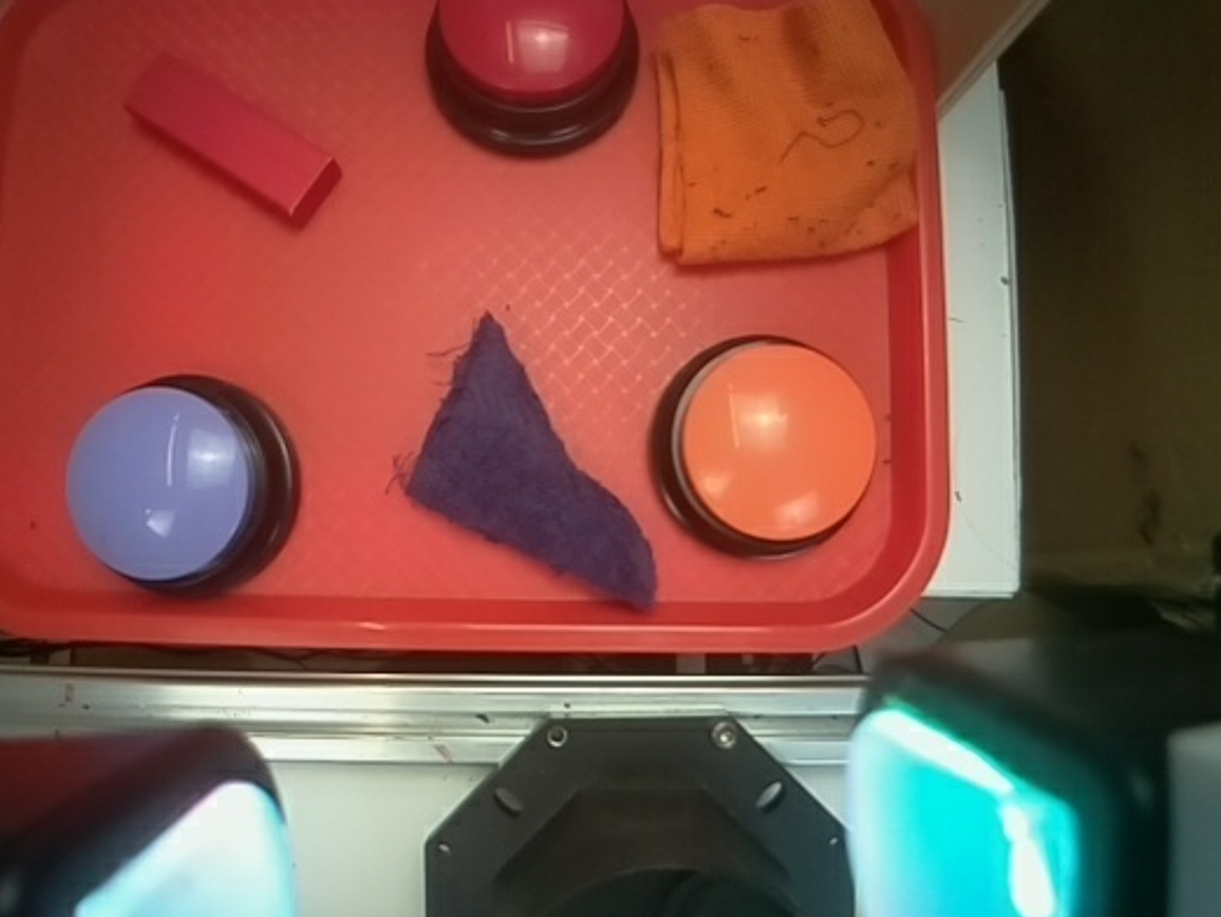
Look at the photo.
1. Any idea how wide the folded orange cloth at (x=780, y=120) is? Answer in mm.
approximately 97 millimetres
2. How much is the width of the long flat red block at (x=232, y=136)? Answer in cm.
approximately 3 centimetres
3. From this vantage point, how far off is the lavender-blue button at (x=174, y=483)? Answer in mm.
approximately 264 millimetres
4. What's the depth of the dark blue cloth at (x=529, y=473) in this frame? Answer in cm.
approximately 28 centimetres
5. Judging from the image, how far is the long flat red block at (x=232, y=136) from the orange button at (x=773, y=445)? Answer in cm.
approximately 24 centimetres
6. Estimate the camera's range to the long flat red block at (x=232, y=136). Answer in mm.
approximately 290 millimetres
